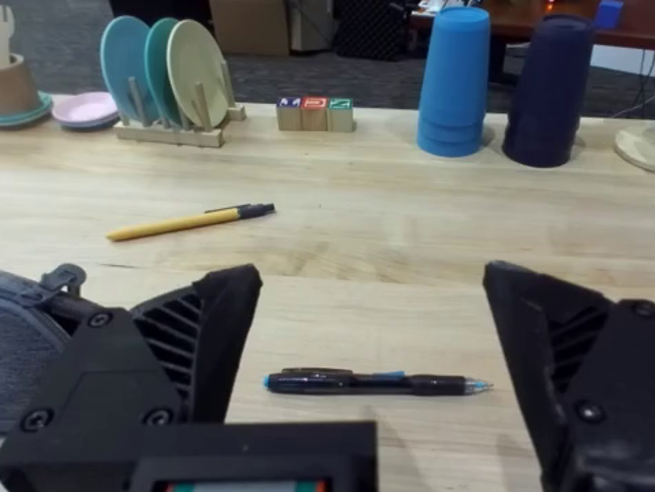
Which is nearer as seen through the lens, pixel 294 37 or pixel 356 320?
pixel 356 320

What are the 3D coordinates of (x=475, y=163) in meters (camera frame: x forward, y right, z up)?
(0.527, 0.160, 0.089)

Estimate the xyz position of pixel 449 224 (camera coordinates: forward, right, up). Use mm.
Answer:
(448, 111, 19)

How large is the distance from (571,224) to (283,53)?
3013mm

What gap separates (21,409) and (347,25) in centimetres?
309.3

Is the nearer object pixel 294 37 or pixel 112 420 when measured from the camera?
pixel 112 420

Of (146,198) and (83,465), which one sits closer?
(83,465)

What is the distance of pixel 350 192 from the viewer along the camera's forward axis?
1.621 feet

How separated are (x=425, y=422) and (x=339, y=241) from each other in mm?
182

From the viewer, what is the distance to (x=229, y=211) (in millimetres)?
462

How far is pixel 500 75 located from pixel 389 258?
8.122 ft

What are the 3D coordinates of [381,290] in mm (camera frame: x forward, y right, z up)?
(390, 43, -35)

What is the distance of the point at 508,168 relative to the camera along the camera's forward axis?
1.699 ft

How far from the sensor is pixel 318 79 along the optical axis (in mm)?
2873

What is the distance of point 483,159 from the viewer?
0.534 m

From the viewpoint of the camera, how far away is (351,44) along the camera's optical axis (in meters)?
3.088

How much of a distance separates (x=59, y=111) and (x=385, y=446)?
1.826ft

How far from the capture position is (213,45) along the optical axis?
0.578 meters

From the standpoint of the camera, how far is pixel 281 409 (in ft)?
1.043

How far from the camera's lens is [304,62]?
3.075 meters

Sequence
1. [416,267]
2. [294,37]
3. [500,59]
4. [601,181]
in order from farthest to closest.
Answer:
[294,37] > [500,59] > [601,181] > [416,267]

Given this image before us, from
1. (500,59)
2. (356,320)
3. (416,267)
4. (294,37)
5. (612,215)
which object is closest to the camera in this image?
(356,320)

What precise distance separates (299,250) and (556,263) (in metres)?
0.216
